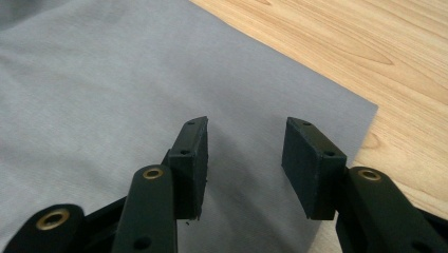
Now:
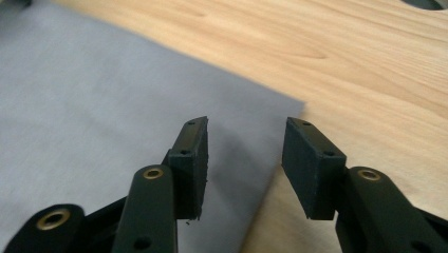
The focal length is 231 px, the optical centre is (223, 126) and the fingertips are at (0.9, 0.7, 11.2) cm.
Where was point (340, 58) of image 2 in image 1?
[409, 67]
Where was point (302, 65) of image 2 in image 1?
[370, 69]
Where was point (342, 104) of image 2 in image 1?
[410, 112]
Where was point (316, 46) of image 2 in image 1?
[384, 52]
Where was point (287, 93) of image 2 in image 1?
[355, 93]
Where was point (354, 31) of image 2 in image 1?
[422, 42]
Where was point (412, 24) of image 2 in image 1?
out of view
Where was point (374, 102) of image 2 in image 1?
[442, 115]
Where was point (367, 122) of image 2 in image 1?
[434, 133]
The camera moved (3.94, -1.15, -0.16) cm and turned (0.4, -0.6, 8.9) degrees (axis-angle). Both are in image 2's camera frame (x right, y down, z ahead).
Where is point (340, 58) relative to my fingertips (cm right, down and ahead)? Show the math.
Same point in image 1: (409, 67)
Lens distortion: small
Without the rotation = (409, 67) rotated by (-0.4, 0.6, -8.9) degrees = (401, 40)
Shift in x = 401 - 340 = 61 px
Pixels from centre = 401 - 223 = 178 px
Depth = (focal length * move right - pixels from centre * move ahead) / shift = (231 * 3.94 - 178 * (-0.16)) / 61 = (910.14 - (-28.48)) / 61 = 938.62 / 61 = 15.4 cm
Right of the camera = (x - centre x) * depth / focal length = (340 - 223) * 15.4 / 231 = 7.8 cm
Down from the camera = (y - centre y) * depth / focal length = (58 - 126) * 15.4 / 231 = -4.5 cm
Offset = (right, down, depth) - fingertips = (7.8, -4.5, 15.4) - (0.9, 0.7, 11.2) = (6.9, -5.2, 4.2) cm
Would closing now pinch that exact spot? no
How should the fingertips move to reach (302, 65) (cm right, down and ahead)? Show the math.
Same point in image 1: (370, 69)
Lens distortion: small
Without the rotation = (370, 69) rotated by (-0.4, 0.6, -8.9) degrees = (363, 48)
Shift in x = 363 - 302 = 61 px
Pixels from centre = 363 - 223 = 140 px
Depth = (focal length * move right - pixels from centre * move ahead) / shift = (231 * 3.94 - 140 * (-0.16)) / 61 = (910.14 - (-22.4)) / 61 = 932.54 / 61 = 15.3 cm
Right of the camera = (x - centre x) * depth / focal length = (302 - 223) * 15.3 / 231 = 5.2 cm
Down from the camera = (y - centre y) * depth / focal length = (65 - 126) * 15.3 / 231 = -4.0 cm
Offset = (right, down, depth) - fingertips = (5.2, -4.0, 15.3) - (0.9, 0.7, 11.2) = (4.3, -4.7, 4.1) cm
Would closing now pinch that exact spot? no
